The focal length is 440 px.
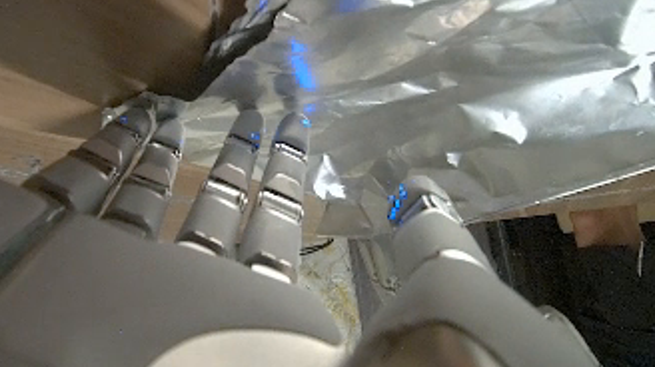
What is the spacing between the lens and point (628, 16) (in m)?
0.135

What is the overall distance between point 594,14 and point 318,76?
74mm

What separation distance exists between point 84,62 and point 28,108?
0.049 metres

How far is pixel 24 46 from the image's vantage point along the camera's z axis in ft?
0.394

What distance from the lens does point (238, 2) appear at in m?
0.121

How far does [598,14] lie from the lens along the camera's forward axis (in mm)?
134

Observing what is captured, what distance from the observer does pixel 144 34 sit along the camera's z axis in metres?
0.127

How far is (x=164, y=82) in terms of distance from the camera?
0.160 meters

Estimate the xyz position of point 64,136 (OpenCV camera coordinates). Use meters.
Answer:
(-0.131, -0.021, 0.197)

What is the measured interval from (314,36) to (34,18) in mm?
80

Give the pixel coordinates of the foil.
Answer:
(580, 26)

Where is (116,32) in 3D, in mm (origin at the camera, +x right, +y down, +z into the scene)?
(-65, -43, 123)

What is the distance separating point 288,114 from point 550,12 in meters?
0.080

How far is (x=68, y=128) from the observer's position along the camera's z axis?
188mm

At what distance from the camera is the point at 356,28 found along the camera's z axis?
123 mm
